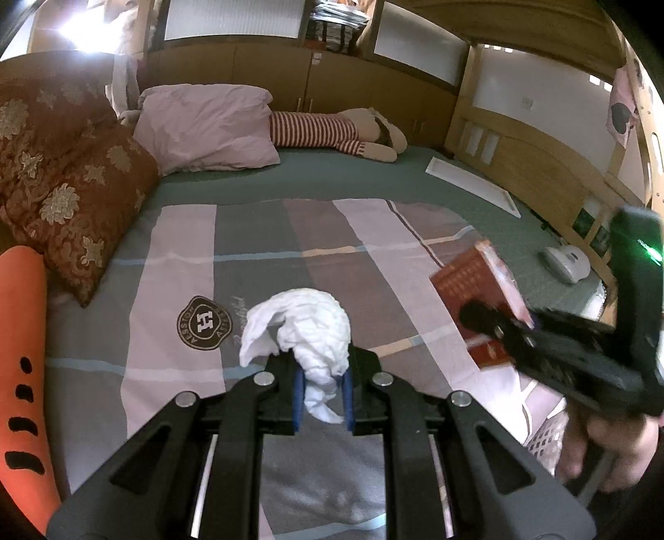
Could you estimate how far pixel (431, 308) is from the camera?
Answer:
Approximately 15.3 in.
Okay, the white tissue at (307, 328) versus the bed at (332, 183): which one's closer to the camera?
Answer:
The white tissue.
How far do you reckon the bed at (332, 183) is from the white tissue at (307, 328)?
Answer:
Approximately 26.0 in.
What's the front-to-back distance from pixel (281, 311) to pixel (175, 375), relative to the camera?
Answer:
Approximately 5.2 in.
In this picture, how far from the camera is pixel (272, 172)?
Answer:
Approximately 27.6 in.
